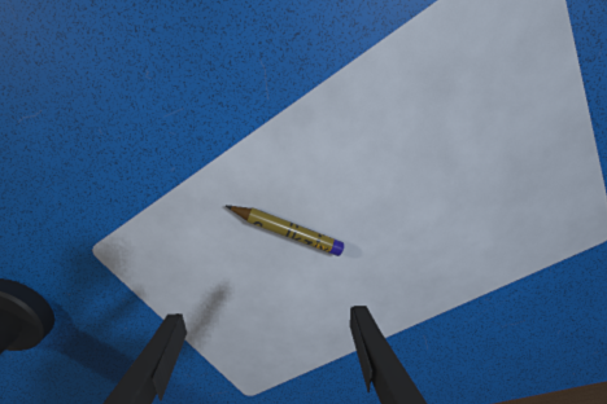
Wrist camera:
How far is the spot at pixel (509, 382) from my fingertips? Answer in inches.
It's 17.1 inches.
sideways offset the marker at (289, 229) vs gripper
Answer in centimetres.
Estimate: 1.3 centimetres to the right.
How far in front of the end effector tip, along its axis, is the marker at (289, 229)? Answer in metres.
That'd be 0.159 metres.
